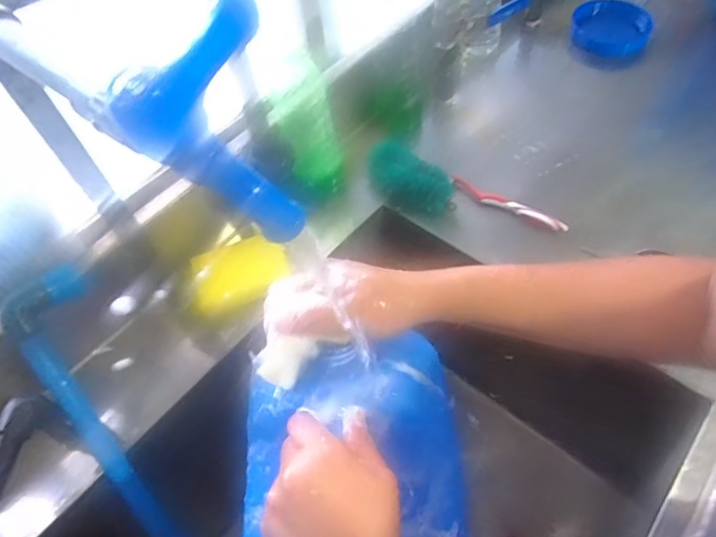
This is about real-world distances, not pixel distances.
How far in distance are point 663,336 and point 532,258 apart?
26.4cm

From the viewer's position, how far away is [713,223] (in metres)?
0.602

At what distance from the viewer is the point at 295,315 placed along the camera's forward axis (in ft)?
1.194

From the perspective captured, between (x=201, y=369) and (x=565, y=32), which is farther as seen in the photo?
(x=565, y=32)

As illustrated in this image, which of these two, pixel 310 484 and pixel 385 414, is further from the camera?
pixel 385 414

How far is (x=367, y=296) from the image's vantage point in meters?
0.363

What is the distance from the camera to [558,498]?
0.767 m

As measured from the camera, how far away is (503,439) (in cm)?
81.6

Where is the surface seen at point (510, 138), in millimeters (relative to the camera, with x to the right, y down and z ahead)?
(211, -180, 711)

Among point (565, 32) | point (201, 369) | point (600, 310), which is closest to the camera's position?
point (600, 310)

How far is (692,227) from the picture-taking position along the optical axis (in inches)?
23.45

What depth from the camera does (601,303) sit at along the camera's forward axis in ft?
1.205

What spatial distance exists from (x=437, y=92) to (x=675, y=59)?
39.6 centimetres

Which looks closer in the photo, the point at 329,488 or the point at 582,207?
the point at 329,488

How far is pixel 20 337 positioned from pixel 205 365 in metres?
0.223

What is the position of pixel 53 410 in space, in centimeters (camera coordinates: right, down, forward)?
(-26.8, 12.6, 49.0)

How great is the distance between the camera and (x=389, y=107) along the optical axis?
71.0cm

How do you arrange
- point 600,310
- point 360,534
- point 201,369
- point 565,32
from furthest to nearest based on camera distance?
point 565,32 > point 201,369 > point 600,310 > point 360,534

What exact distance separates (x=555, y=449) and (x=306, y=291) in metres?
0.607

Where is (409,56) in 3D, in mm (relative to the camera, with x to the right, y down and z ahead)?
(66, -267, 660)

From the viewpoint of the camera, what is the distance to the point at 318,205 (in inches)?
26.64

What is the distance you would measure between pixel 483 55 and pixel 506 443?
0.609 metres

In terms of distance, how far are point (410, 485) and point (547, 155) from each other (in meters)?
0.477
